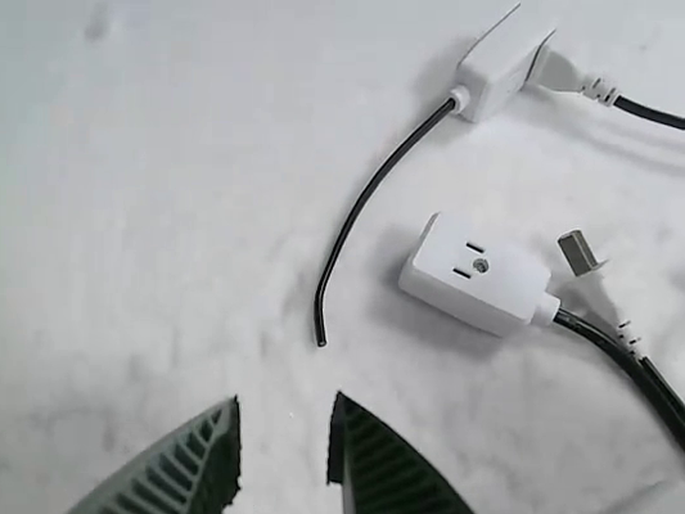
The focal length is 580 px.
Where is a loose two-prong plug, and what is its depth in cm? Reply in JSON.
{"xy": [578, 252], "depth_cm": 21.7}
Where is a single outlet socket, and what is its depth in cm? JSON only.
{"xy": [478, 273], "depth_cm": 21.5}
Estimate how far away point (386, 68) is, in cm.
28.6
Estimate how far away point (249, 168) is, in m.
0.267
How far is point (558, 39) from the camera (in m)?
0.253
